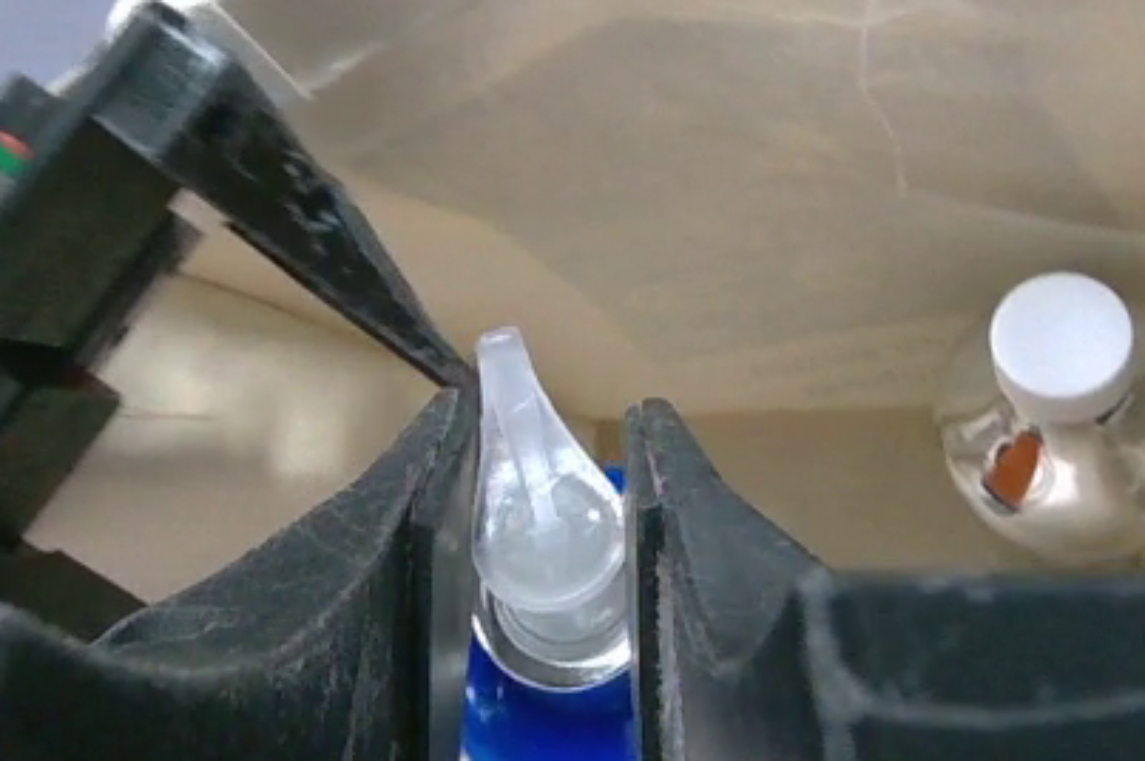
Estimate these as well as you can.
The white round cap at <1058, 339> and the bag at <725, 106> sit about 0.09 metres from each other.
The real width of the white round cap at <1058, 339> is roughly 0.03 metres.
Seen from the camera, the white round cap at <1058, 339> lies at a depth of 0.25 metres.
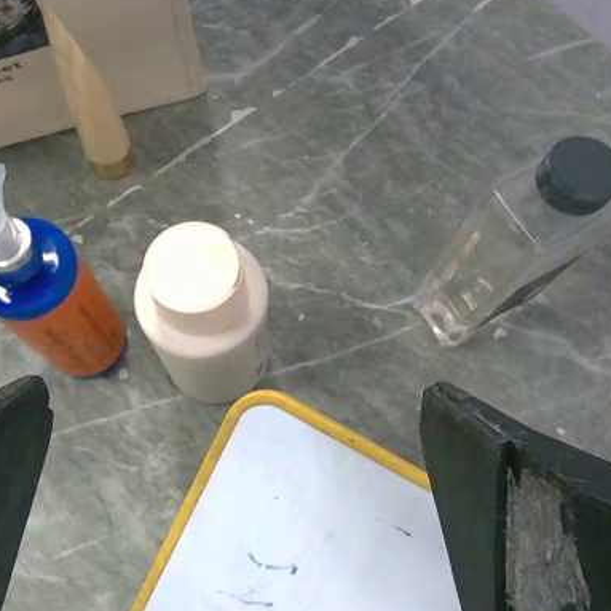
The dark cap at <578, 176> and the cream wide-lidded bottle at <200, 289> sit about 0.18 metres from each other.
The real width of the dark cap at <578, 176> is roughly 0.04 metres.
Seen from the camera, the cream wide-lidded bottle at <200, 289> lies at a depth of 0.29 metres.
